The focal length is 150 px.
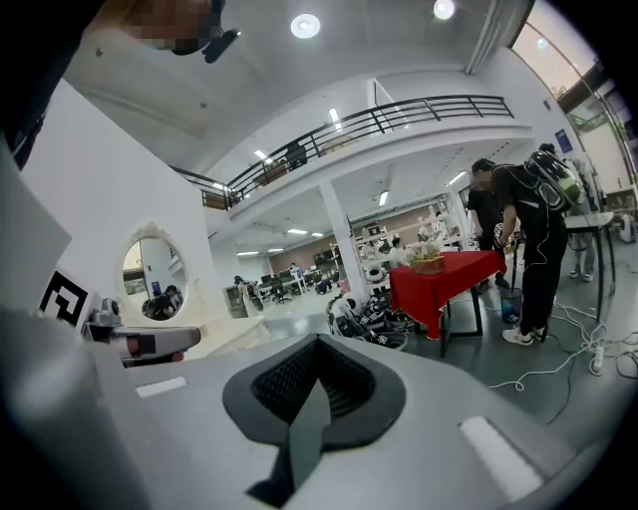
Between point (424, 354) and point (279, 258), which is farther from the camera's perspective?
point (279, 258)

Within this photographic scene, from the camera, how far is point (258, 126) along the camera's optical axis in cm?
279.7

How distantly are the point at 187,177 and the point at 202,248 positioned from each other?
2868 mm

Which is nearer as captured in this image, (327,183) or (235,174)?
(327,183)

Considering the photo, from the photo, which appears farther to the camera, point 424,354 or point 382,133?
point 382,133

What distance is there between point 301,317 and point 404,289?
2.39 meters

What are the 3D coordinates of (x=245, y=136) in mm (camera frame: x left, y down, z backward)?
(1866, -3059, -2961)

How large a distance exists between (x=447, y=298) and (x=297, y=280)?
4932 mm

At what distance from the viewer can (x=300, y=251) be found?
5468 mm

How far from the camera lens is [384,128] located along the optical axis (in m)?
2.16

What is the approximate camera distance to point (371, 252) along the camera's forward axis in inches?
102.33

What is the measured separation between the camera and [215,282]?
1119 mm

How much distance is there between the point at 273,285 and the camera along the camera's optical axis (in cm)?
531.7

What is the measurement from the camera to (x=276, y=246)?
538.6 centimetres

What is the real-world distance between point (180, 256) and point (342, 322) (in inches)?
63.43

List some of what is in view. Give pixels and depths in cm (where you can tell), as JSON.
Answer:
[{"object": "red-draped table", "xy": [450, 275], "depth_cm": 74.1}, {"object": "standing person", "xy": [534, 239]}]

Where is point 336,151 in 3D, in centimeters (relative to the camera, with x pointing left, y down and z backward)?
(-28.9, -185.2, -229.5)

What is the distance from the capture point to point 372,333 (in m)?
1.38
